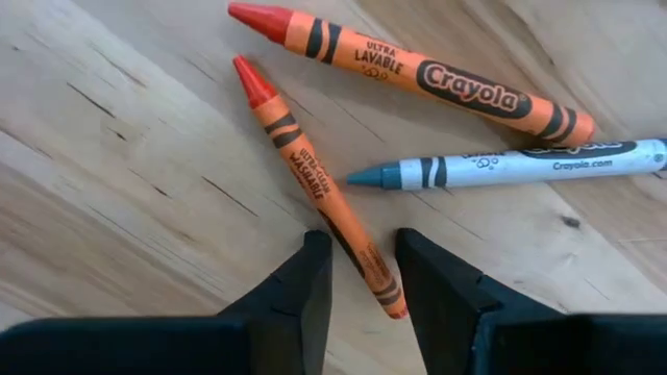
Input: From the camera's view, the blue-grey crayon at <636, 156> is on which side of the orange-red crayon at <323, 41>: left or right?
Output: right
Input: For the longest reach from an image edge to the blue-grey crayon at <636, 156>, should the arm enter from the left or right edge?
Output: left
